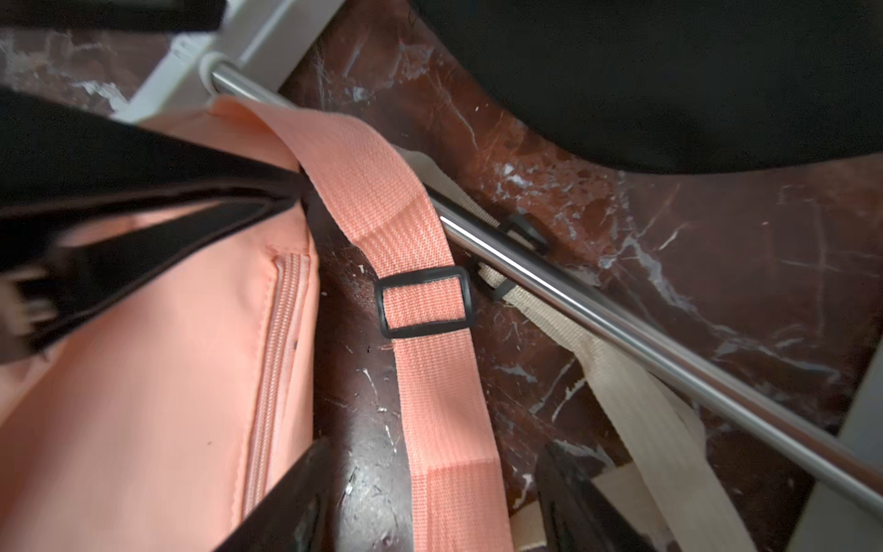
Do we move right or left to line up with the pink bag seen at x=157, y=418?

left

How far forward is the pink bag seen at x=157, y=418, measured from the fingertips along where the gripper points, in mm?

39 mm

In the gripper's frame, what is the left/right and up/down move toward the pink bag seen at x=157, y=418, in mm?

left by 130 mm and down by 33 mm

